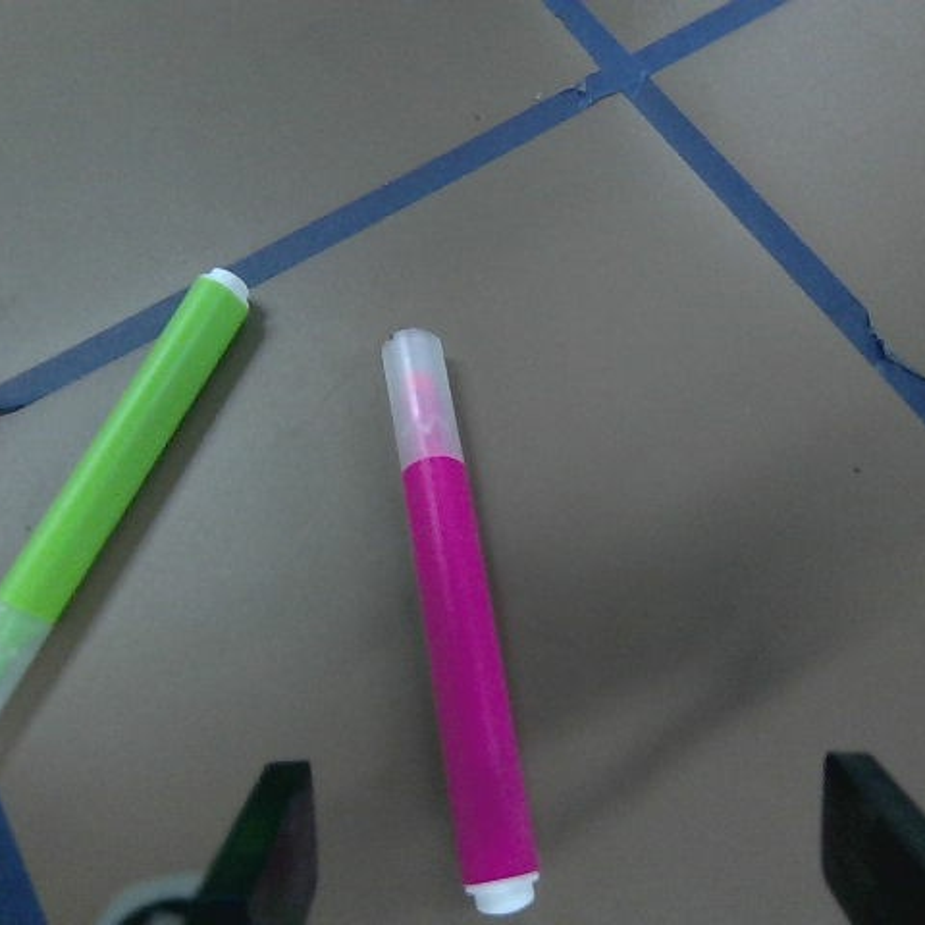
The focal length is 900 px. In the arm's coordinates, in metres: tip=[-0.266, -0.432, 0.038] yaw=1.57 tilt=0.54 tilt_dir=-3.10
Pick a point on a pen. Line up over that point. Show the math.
Pen: pixel (465, 713)
Spot straight below the gripper: (558, 800)
Gap right in the image ≈ -0.020 m
Gap up in the image ≈ 0.017 m
Image right, in the arm's axes = (cos(yaw), sin(yaw)) = (cos(1.57), sin(1.57)) = (0.001, 1.000)
Image up, in the arm's axes = (-sin(yaw), cos(yaw)) = (-1.000, 0.001)
Move = gap right × image right + gap up × image up = -0.020 × (0.001, 1.000) + 0.017 × (-1.000, 0.001) = (-0.017, -0.020) m
New position = tip + move = (-0.266, -0.432) + (-0.017, -0.020) = (-0.283, -0.452) m
Length of the move = √((-0.017)² + (-0.020)²) = 0.026 m
Lined up before moving (within 0.02 m)? 0.026 ≥ 0.02, so no
